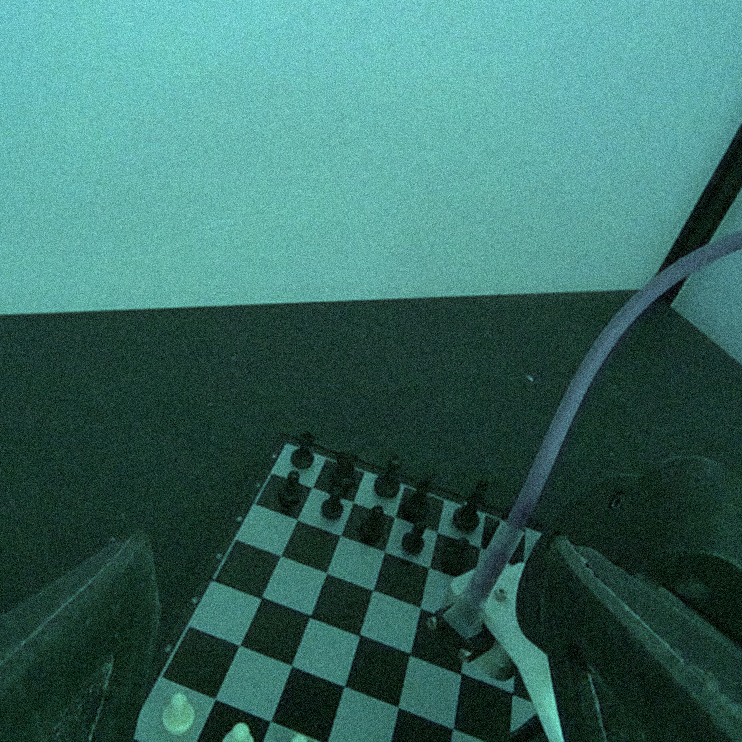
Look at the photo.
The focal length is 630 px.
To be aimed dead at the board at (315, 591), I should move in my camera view down.
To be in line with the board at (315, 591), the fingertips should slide 2.5 centimeters to the left.
